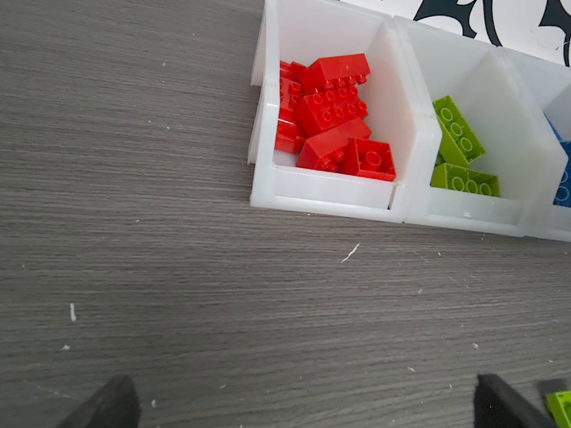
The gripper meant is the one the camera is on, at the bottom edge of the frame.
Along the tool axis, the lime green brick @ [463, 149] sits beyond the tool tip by 9.4 inches.
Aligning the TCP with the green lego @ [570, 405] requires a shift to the right.
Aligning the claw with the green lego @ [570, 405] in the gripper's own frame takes 7.6 inches to the right and 5.8 inches down.
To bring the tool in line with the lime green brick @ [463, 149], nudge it right.
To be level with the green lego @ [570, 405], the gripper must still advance 3.8 inches.
